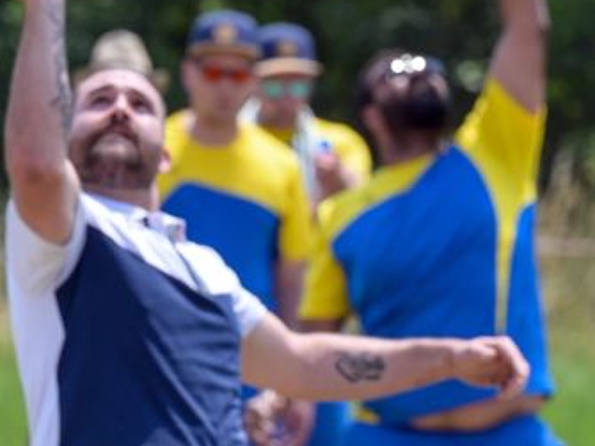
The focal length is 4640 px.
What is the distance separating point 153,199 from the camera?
10.5 meters

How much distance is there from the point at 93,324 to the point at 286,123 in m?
9.24

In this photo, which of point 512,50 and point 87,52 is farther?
point 87,52

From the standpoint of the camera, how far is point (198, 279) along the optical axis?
10.2 meters

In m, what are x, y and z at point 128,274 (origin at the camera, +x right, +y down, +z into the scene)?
(-0.36, 0.11, 9.87)

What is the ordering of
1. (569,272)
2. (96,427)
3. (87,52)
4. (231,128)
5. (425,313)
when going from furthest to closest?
(87,52)
(569,272)
(231,128)
(425,313)
(96,427)

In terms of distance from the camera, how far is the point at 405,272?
44.1ft

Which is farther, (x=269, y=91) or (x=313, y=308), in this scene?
(x=269, y=91)

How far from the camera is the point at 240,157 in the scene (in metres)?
17.0

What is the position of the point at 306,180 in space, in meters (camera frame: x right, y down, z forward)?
(0.04, -0.17, 18.71)

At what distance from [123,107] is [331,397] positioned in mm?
991

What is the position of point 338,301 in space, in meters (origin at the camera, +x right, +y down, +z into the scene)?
(0.12, 0.24, 14.14)

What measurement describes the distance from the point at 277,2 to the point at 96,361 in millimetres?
35154

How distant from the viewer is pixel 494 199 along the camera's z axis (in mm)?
13520

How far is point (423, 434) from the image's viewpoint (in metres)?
13.1

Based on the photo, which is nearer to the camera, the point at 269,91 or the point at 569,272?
the point at 269,91

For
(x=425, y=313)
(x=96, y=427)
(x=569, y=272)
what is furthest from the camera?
(x=569, y=272)

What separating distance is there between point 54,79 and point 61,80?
0.23 ft

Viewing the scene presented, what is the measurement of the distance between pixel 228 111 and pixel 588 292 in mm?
15214

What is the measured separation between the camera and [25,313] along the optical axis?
9919mm

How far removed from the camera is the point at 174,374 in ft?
32.3

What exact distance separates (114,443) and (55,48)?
2.73 feet

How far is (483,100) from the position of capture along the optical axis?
45.2 feet
